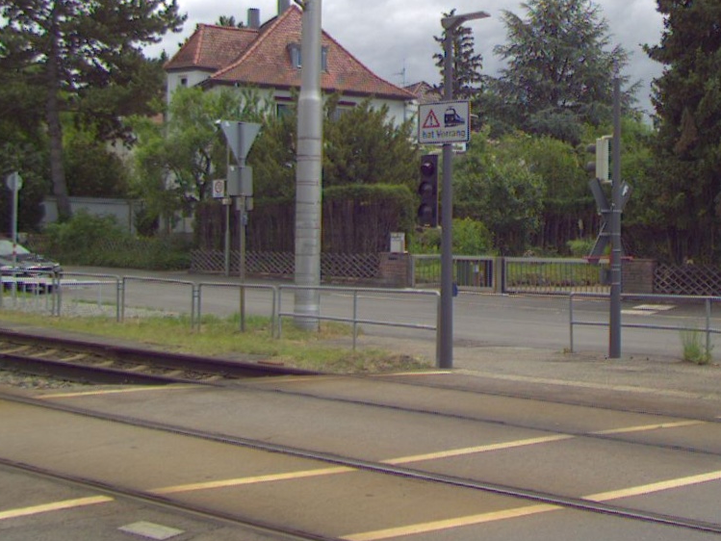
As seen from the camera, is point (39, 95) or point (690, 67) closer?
point (690, 67)

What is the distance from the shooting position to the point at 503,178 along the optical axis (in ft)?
104

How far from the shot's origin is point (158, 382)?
8.99 m

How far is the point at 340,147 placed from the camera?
104 ft

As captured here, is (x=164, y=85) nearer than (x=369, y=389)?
No

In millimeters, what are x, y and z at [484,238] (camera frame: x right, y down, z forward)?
(4301, -1056, 32329)

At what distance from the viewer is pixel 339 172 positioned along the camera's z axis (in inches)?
1232

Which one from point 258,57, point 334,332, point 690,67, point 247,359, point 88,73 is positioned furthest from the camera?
point 88,73

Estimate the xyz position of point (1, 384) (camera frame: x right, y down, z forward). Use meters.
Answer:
(-3.23, 0.98, 8.91)

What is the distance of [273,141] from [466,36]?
75.1 feet

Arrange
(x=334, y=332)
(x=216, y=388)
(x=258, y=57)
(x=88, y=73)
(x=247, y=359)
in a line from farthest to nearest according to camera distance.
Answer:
(x=88, y=73) > (x=258, y=57) > (x=334, y=332) > (x=247, y=359) > (x=216, y=388)

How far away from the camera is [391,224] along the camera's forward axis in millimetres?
28084

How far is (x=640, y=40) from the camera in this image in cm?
2375

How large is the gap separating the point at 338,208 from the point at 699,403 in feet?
72.2

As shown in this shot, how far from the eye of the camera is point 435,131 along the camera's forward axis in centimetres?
1138

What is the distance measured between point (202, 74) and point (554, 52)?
65.9 ft

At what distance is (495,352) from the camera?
12.7 metres

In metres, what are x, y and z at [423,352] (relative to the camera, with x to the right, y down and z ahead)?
(0.84, 1.03, 12.50)

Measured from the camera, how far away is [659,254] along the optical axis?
76.9 ft

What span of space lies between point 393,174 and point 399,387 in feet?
75.3

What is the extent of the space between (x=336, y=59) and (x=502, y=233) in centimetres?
1391

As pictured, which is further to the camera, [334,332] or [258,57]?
[258,57]

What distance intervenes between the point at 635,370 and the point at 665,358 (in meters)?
1.47
